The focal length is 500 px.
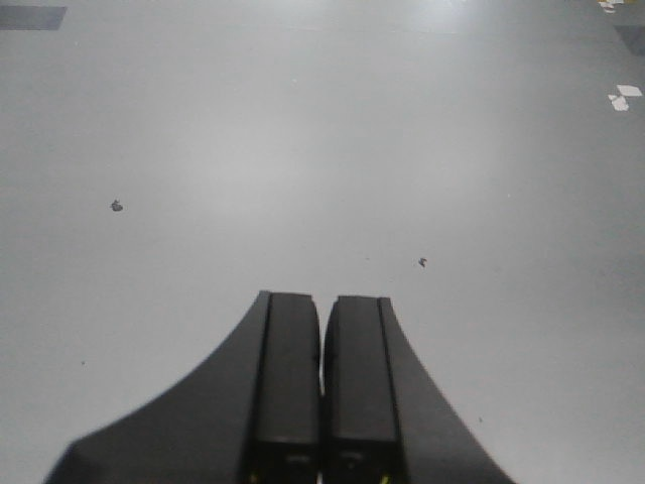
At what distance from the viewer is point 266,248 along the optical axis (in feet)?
3.963

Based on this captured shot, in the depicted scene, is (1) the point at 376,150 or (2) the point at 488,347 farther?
(1) the point at 376,150

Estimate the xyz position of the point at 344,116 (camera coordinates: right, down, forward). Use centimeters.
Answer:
(9.4, -30.9, 149.9)

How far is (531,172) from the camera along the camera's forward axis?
4.548 ft

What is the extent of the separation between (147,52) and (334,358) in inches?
68.24

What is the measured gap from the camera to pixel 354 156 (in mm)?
1403

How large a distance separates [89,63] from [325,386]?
1740 mm

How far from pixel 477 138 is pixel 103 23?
4.229ft

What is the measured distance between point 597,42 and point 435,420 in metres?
2.036

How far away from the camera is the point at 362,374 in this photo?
86mm

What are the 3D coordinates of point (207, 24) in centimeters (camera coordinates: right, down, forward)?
(-36.5, -67.7, 175.5)

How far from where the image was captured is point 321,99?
1544 millimetres

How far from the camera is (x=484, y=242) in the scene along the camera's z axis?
1243 mm

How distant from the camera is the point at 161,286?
1.129m

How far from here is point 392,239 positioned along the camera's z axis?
4.058 feet

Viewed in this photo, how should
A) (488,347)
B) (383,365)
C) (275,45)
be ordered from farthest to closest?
(275,45), (488,347), (383,365)

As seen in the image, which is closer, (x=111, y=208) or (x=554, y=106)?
(x=111, y=208)

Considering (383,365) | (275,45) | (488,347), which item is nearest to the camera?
(383,365)

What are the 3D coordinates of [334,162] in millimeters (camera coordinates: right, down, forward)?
(60, -158, 1387)

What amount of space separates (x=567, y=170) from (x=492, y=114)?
0.902 ft

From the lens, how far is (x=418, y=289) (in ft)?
3.794

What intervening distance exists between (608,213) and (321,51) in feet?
3.228

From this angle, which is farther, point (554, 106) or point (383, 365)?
point (554, 106)
